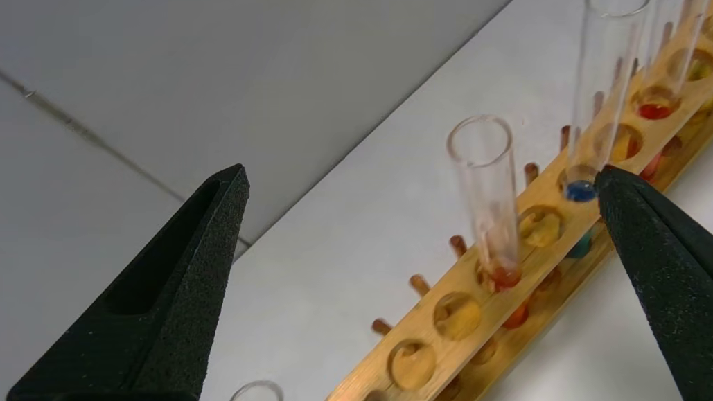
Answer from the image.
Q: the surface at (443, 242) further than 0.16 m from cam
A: Yes.
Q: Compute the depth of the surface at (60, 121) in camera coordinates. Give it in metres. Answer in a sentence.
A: Relative to the camera, the surface at (60, 121) sits at a depth of 0.249 m.
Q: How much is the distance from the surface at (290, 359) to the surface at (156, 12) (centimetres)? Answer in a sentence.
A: distance from the surface at (290, 359) to the surface at (156, 12) is roughly 23.4 cm
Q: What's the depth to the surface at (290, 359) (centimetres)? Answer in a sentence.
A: From the viewpoint of this photo, the surface at (290, 359) is 31.9 cm away.
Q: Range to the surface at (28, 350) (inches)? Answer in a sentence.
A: Seen from the camera, the surface at (28, 350) lies at a depth of 12.5 in.
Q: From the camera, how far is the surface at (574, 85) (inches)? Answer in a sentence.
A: The range from the camera to the surface at (574, 85) is 13.1 in.
